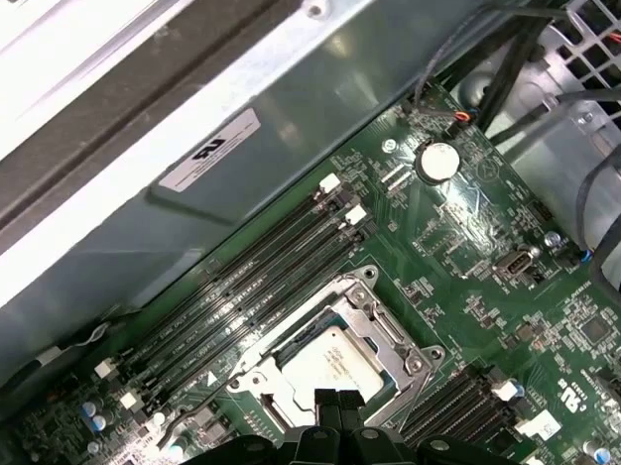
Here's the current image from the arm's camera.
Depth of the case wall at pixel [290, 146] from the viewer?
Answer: It's 15.4 cm away.
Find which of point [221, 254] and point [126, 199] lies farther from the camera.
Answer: Point [221, 254], by depth.
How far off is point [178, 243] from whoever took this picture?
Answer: Maybe 16.0 cm.
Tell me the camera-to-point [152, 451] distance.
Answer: 20.9 cm.
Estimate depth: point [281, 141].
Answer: Looks like 14.0 cm.
